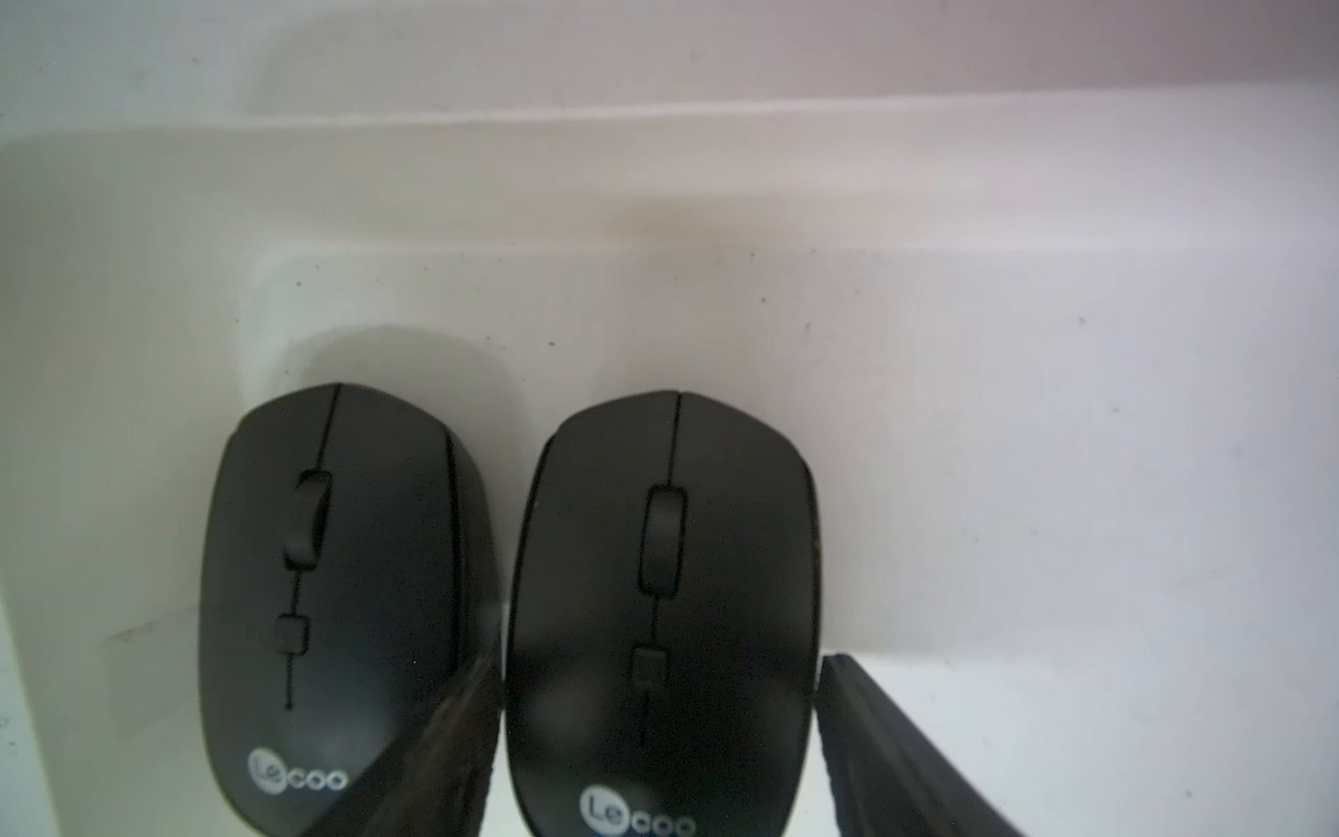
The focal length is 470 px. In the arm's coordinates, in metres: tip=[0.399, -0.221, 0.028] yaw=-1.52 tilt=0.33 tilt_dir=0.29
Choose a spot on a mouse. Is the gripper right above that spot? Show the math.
Mouse: at (662, 600)
Going straight down, the gripper lands at: (663, 677)
Offset right in the picture: about 0.001 m
Offset up in the picture: about 0.022 m
Picture right, in the arm's axes = (cos(yaw), sin(yaw)) = (cos(-1.52), sin(-1.52)) = (0.051, -0.999)
Picture up, in the arm's axes = (-sin(yaw), cos(yaw)) = (0.999, 0.051)
Move = offset right * picture right + offset up * picture up = 0.001 * (0.051, -0.999) + 0.022 * (0.999, 0.051) = (0.022, 0.000) m
Goal = tip + move = (0.399, -0.221) + (0.022, 0.000) = (0.421, -0.221) m
Length of the move = sqrt(0.022^2 + 0.000^2) = 0.022 m
Lined up (within 0.02 m)? 0.022 >= 0.02, so no
